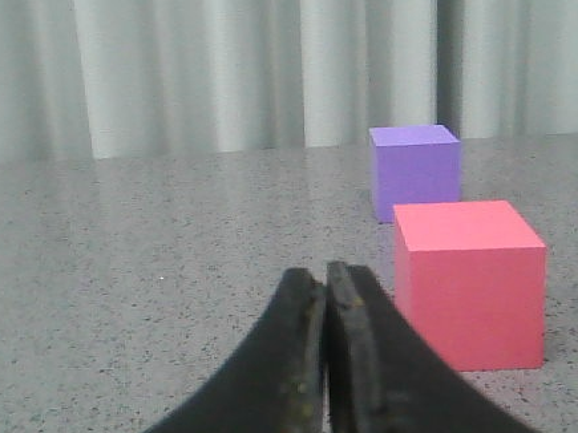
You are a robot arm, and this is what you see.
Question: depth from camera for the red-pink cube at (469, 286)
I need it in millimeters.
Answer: 290

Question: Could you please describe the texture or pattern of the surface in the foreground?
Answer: Grey with fine speckles

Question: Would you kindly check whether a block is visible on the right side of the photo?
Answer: Yes, a block is visible on the right side.

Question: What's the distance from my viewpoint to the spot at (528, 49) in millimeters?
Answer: 719

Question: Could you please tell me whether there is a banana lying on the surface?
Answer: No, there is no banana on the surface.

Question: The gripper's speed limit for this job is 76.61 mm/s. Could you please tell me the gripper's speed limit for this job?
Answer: 76.61 mm/s

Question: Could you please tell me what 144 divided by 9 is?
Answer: 16

